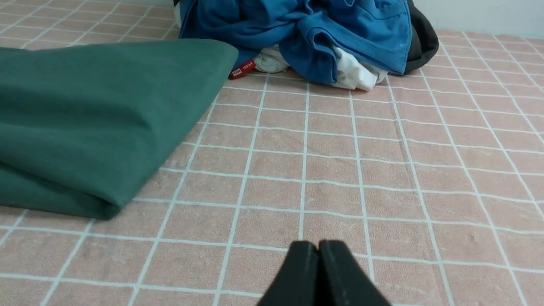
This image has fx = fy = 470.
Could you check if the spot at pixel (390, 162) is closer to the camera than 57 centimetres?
Yes.
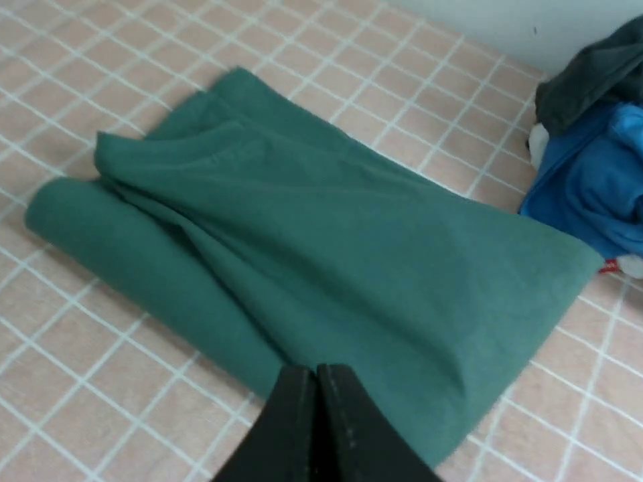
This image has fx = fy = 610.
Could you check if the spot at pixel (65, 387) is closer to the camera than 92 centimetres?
Yes.
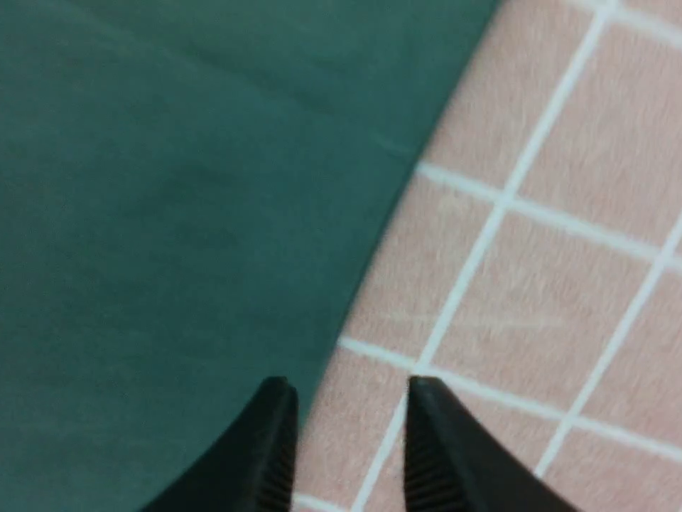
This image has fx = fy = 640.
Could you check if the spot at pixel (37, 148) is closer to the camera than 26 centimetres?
Yes.
